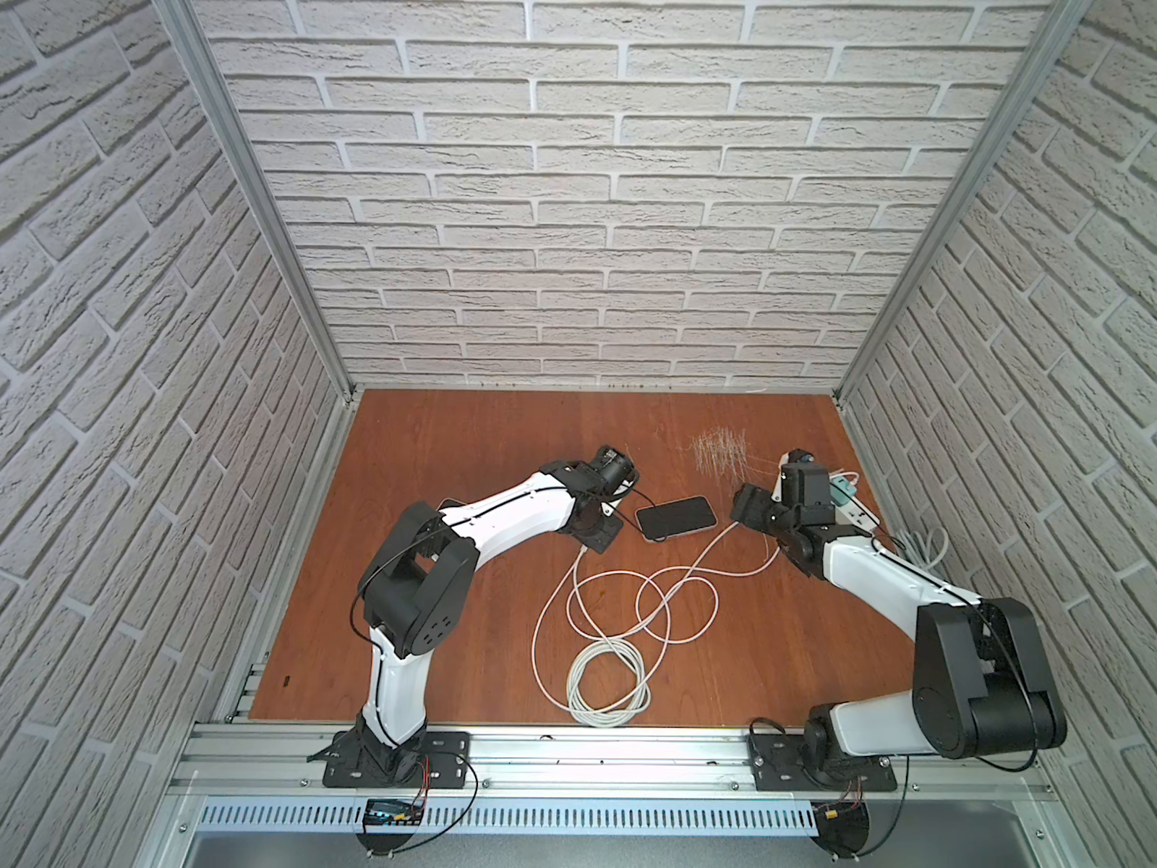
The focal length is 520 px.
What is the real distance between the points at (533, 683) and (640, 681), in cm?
16.7
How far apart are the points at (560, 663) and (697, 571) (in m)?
0.29
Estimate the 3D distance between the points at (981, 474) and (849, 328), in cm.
41.2
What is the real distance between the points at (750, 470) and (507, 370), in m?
0.58
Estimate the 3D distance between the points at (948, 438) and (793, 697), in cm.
53.2
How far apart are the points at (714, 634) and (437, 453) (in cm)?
65.0
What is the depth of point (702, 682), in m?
0.83
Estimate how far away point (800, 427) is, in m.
1.17
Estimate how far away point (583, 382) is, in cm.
126.2
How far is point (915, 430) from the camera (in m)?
1.03
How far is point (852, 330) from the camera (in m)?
1.14
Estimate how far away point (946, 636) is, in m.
0.45
